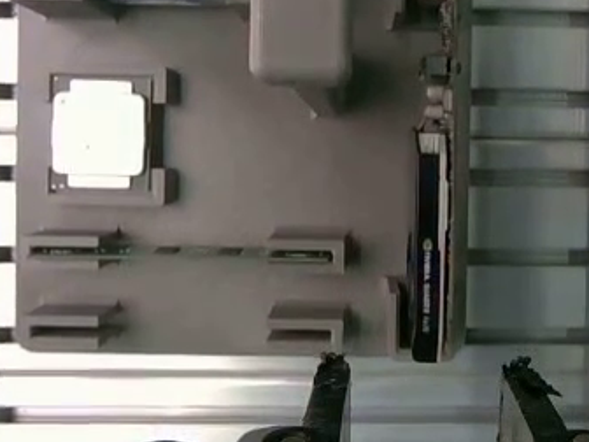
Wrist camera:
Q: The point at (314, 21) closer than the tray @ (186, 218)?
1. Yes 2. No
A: 1.
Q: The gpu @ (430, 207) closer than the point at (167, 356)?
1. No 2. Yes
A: 2.
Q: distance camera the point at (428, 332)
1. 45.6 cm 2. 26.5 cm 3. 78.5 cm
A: 2.
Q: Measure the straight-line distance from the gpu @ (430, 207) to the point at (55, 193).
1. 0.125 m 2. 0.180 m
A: 2.
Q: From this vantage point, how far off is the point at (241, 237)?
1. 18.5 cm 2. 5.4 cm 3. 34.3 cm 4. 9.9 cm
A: 3.
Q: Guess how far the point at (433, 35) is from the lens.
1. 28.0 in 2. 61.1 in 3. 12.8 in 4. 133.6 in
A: 3.
